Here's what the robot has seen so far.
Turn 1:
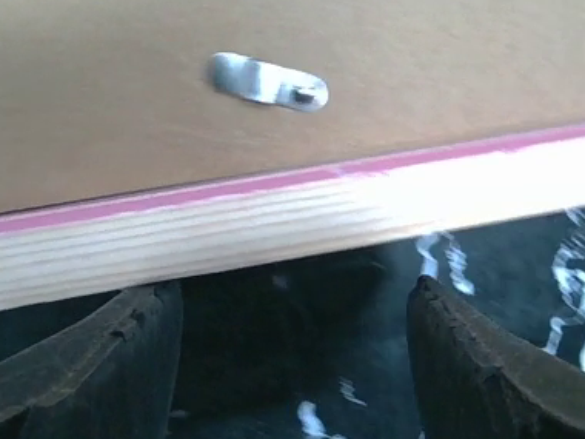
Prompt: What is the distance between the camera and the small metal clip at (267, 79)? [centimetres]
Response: About 13.6cm.

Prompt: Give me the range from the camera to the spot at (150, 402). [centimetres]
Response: The depth is 12.0cm.

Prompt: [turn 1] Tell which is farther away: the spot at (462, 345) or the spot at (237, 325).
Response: That would be the spot at (237, 325).

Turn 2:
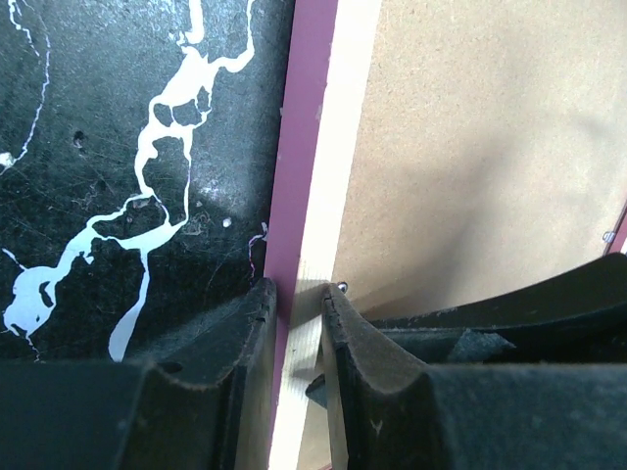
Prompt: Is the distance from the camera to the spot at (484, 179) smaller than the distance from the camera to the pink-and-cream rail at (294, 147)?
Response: no

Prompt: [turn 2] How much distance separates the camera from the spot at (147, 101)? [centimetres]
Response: 10.8cm or so.

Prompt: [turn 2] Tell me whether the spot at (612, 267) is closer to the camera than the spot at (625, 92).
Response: yes

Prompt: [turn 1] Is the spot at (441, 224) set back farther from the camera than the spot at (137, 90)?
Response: yes

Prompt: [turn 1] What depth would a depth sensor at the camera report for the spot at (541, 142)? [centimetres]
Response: 15.0cm from the camera.

